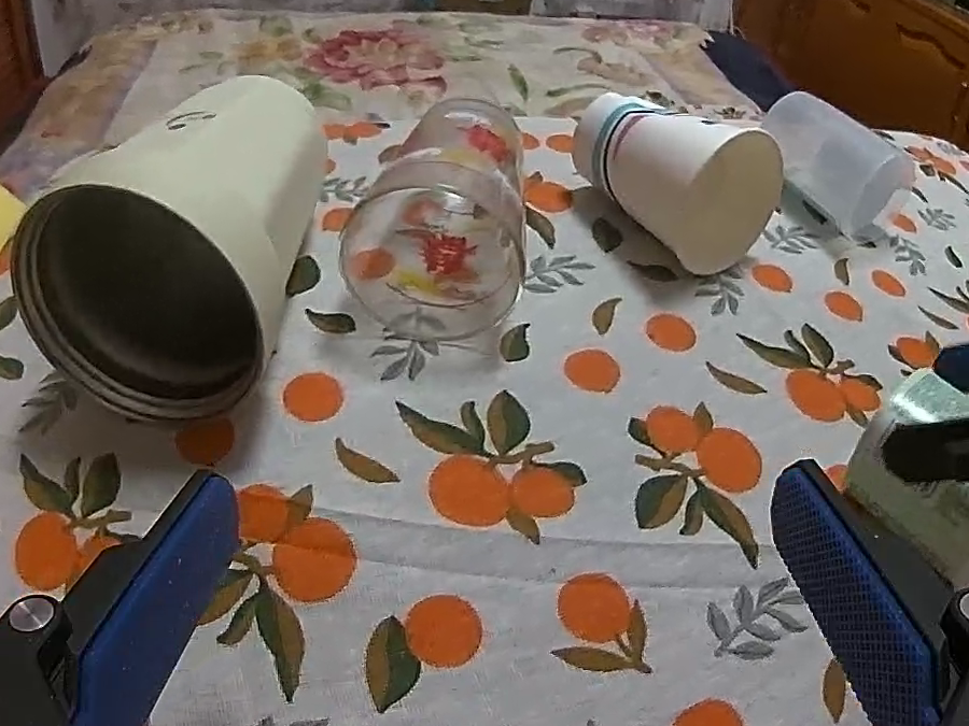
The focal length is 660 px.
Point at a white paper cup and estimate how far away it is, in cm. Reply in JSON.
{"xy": [702, 187], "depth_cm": 26.0}
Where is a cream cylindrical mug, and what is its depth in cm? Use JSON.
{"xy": [152, 259], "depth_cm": 22.7}
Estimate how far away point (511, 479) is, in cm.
20.3
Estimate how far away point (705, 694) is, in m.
0.15
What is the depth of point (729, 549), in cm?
18.7
